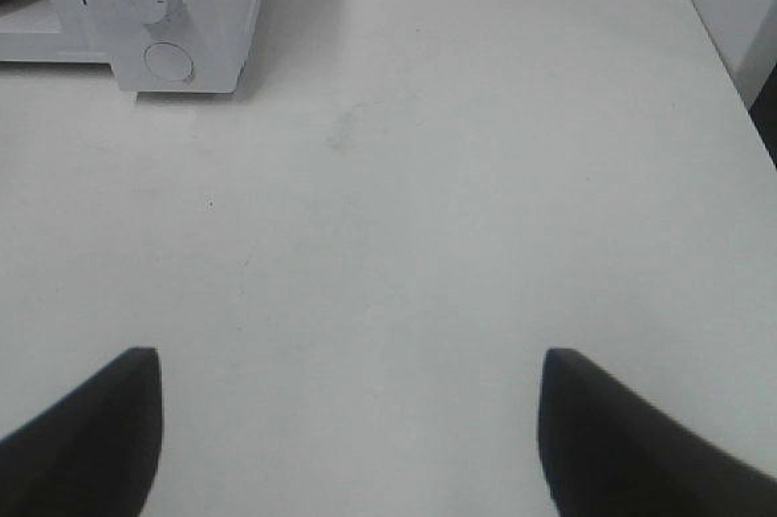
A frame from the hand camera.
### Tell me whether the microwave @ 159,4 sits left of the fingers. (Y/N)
Y.

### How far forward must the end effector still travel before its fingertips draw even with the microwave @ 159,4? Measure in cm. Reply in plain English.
36.5 centimeters from the fingertips.

